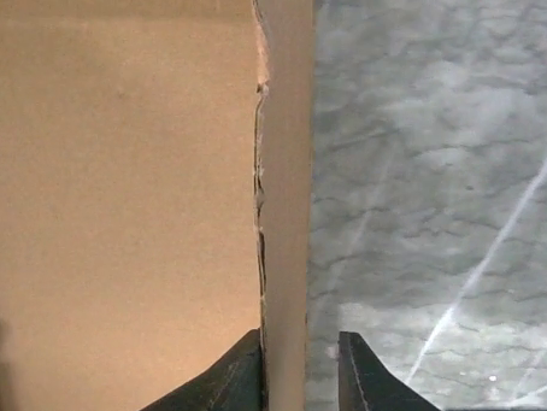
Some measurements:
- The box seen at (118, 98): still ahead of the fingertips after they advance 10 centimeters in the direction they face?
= no
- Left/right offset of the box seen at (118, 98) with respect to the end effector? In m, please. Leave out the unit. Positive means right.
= -0.060
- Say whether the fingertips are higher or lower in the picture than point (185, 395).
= higher
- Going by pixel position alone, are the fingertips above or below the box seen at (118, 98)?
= below
